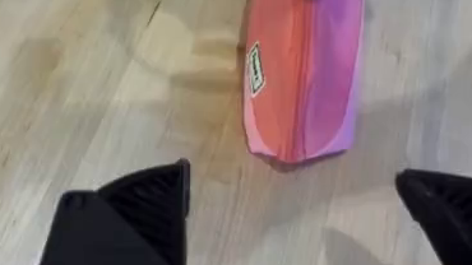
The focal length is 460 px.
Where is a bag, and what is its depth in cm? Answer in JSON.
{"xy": [304, 32], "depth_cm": 28.6}
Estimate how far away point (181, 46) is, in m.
0.395
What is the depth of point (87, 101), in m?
0.372
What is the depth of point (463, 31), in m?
0.401
